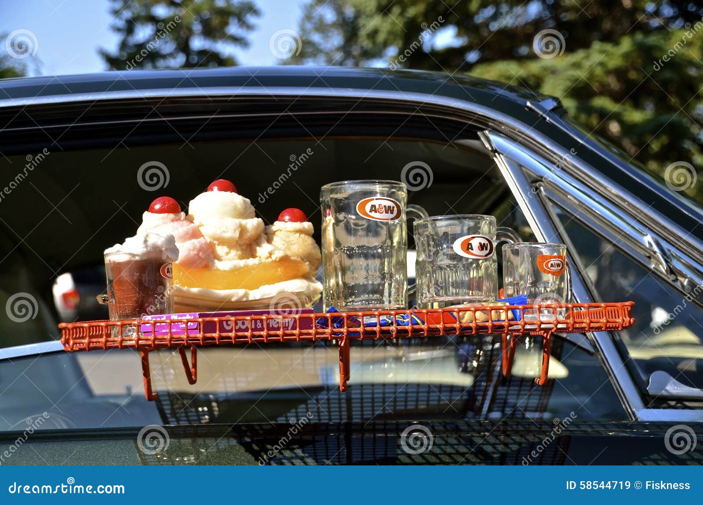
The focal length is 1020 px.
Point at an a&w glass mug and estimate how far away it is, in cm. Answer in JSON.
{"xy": [365, 243], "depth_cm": 121.3}
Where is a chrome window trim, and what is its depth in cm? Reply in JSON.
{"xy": [578, 287], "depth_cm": 124.0}
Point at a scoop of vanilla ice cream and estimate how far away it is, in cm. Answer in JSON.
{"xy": [228, 224], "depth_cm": 120.9}
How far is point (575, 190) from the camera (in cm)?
122.0
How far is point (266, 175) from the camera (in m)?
1.572
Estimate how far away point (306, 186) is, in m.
1.613
